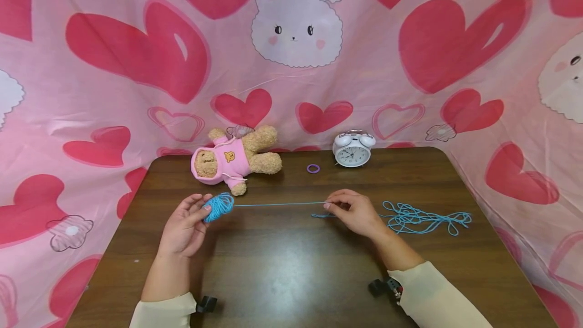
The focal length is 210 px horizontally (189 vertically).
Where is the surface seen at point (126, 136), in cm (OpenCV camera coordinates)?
(-43.7, -7.8, 55.8)

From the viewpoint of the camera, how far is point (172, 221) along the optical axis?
1.416 ft

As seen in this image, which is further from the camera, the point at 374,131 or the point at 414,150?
the point at 414,150

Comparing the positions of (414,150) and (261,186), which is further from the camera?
(414,150)

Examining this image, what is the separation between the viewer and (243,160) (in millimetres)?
622

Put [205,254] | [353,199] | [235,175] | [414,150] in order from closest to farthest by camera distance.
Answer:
1. [353,199]
2. [205,254]
3. [235,175]
4. [414,150]

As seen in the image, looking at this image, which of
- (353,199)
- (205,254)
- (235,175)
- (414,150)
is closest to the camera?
(353,199)

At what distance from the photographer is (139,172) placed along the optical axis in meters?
0.675

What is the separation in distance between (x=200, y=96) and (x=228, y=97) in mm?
63

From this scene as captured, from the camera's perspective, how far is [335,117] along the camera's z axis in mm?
580

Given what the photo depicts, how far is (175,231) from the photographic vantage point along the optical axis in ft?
1.356

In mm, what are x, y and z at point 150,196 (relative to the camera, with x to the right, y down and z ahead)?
(-429, 112, 637)

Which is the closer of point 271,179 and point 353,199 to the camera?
point 353,199

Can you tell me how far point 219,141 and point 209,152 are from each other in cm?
5.4

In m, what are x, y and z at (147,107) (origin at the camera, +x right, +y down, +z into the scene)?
(-0.376, -0.160, 0.547)

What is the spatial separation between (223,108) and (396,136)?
1.753ft

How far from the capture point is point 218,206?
0.460 meters

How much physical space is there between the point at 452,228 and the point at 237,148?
62.6 cm

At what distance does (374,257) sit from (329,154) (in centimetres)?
36.0

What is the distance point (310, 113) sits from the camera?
0.565 m

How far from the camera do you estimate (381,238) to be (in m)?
0.411

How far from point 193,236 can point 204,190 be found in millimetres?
236

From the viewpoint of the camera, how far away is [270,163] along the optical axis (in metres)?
0.568
